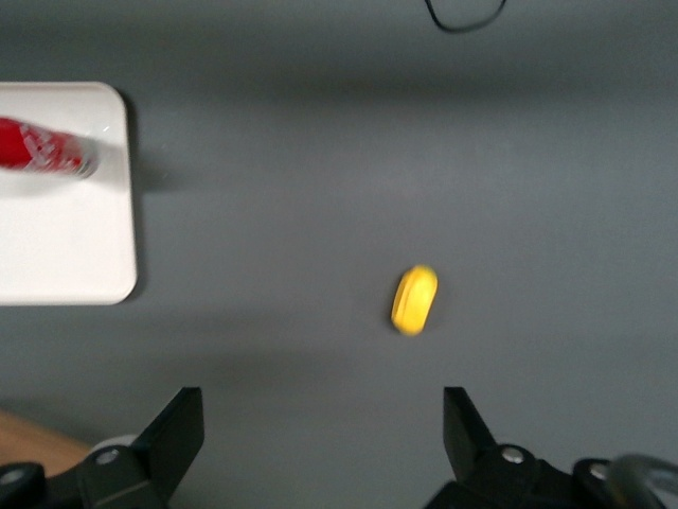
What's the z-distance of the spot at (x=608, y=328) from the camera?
545 mm

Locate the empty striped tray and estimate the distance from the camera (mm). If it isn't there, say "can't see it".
can't see it

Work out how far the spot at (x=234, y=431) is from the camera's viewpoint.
545 mm

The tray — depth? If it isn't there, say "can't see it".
512 mm

